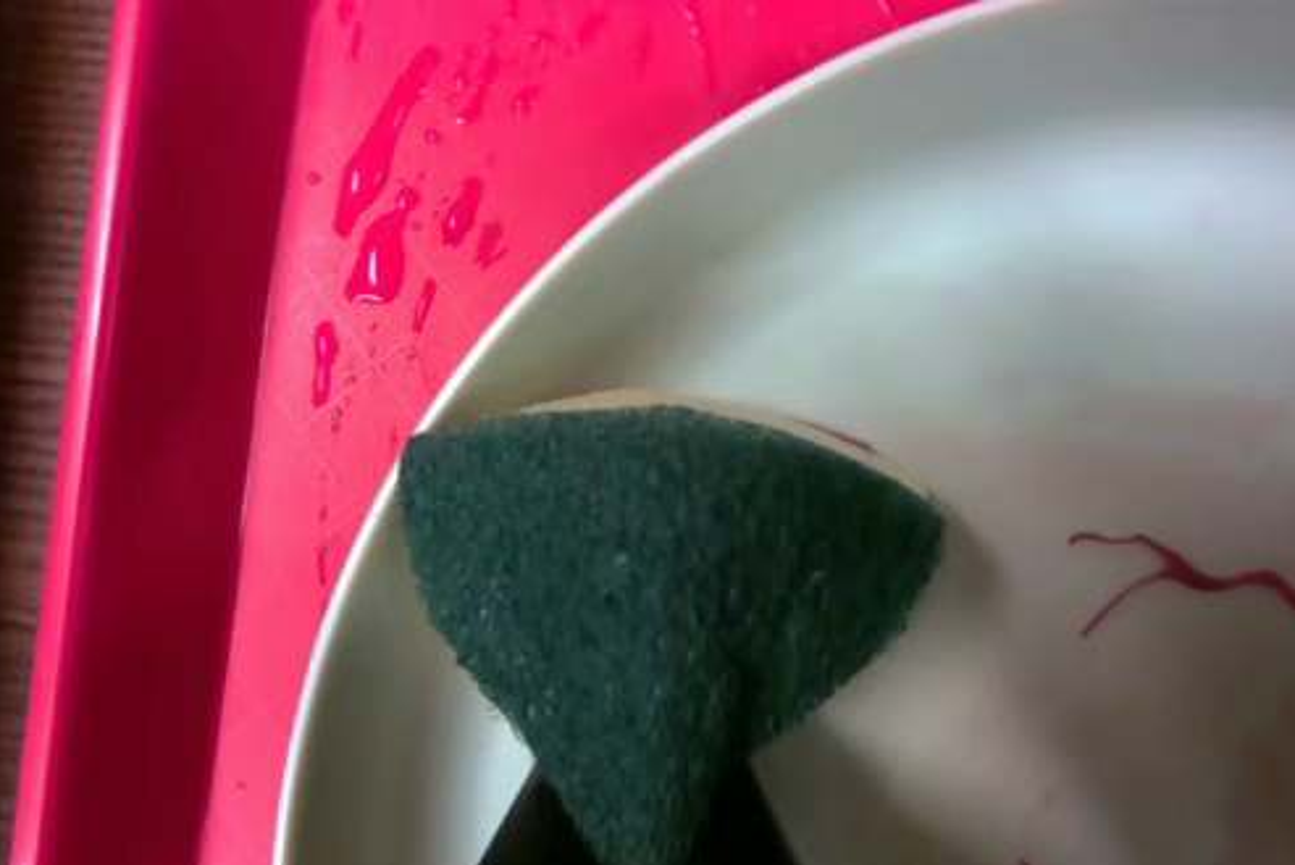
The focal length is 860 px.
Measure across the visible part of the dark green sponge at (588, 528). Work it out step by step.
True size ~ 4.3 cm
Endpoints: (472, 423), (802, 720)
Size in the image = sqrt((802 - 472)**2 + (720 - 423)**2) = 444 px
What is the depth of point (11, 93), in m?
0.107
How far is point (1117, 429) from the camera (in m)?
0.092
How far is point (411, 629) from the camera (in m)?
0.089
